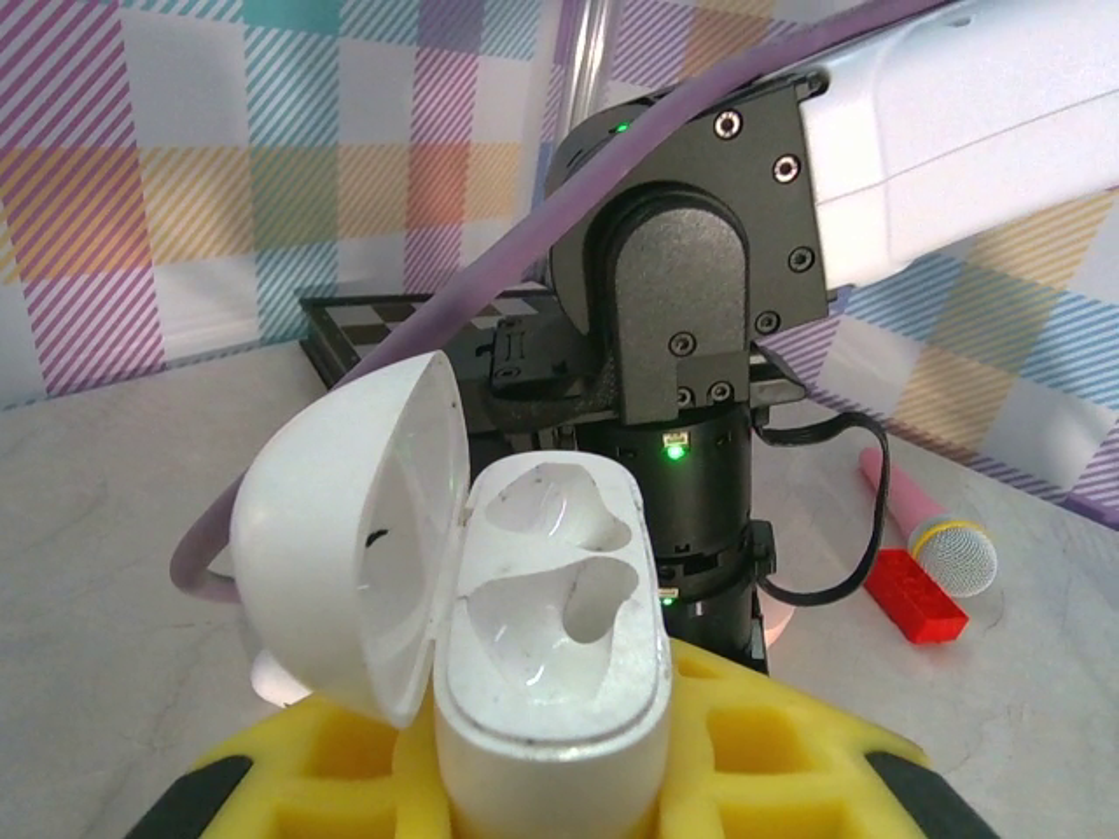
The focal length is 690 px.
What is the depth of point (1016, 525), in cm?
56.6
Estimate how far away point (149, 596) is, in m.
0.352
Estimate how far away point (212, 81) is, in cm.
51.4
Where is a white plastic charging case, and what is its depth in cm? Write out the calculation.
Position in the image: (382, 575)
Opposite edges: (292, 421), (664, 760)
Size in the image = √((664 − 292)² + (760 − 421)²) = 503 px
Real size ≈ 4.3 cm
Distance = focal length × real size / size in the image = 690 × 4.3 / 503 = 5.9 cm
